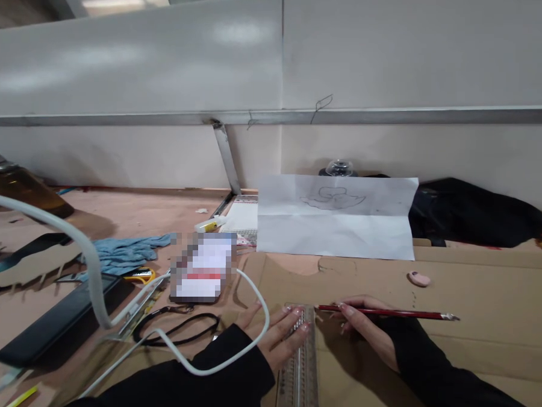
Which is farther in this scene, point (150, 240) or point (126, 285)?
point (150, 240)

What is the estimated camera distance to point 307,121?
380mm

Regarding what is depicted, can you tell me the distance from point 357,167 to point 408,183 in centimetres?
14.2

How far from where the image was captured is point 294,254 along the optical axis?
382 millimetres

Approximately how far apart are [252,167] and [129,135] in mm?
336

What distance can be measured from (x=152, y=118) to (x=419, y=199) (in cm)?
65.2

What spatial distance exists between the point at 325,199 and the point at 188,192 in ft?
1.482

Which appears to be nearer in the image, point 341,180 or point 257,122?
point 341,180

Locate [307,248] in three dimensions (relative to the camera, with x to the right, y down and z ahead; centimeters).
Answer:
(7.3, 11.9, 38.0)

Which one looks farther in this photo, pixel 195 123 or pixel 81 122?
pixel 81 122

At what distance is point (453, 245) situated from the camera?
1.293 feet

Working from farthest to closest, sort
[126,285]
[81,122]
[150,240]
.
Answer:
[81,122] → [150,240] → [126,285]

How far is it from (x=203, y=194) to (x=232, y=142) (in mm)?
239

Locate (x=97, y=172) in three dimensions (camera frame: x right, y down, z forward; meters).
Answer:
(-0.579, -0.137, 0.631)

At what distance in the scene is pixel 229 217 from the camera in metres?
0.489

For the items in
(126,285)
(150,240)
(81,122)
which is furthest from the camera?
(81,122)

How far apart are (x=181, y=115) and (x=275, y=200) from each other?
1.065 ft

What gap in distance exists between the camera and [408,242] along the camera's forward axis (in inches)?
14.18

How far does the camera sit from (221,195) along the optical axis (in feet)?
1.918

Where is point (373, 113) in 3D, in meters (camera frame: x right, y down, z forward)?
(0.198, -0.229, 0.360)

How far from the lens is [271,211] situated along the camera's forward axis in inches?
14.92

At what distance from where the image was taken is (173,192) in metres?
0.631

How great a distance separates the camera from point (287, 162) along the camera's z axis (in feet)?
1.574
